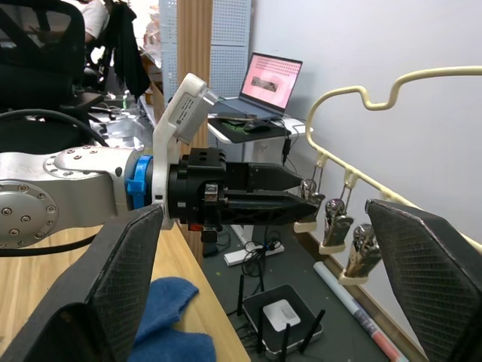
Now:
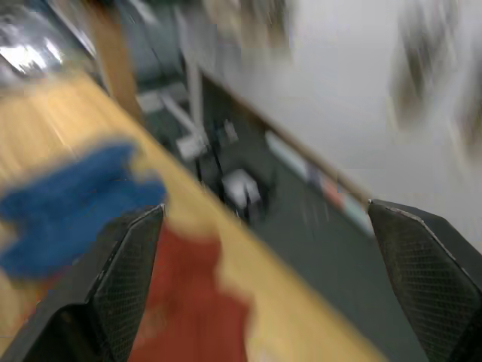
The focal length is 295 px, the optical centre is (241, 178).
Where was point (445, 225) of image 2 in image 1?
on the gripper
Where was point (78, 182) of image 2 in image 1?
hidden
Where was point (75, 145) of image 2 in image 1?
hidden
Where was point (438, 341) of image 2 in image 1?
on the gripper
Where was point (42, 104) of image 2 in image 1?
hidden
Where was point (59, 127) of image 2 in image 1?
hidden
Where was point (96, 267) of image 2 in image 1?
on the gripper
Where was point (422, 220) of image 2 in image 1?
on the gripper
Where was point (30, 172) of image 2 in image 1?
hidden
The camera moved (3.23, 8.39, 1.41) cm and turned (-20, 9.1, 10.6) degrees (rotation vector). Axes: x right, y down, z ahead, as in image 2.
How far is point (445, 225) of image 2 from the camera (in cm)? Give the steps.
In image 1: it moves with the camera, so can't triangulate
Depth ≈ 7.5 cm
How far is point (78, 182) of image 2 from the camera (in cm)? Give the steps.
In image 1: hidden, so can't triangulate
Depth ≈ 37.9 cm
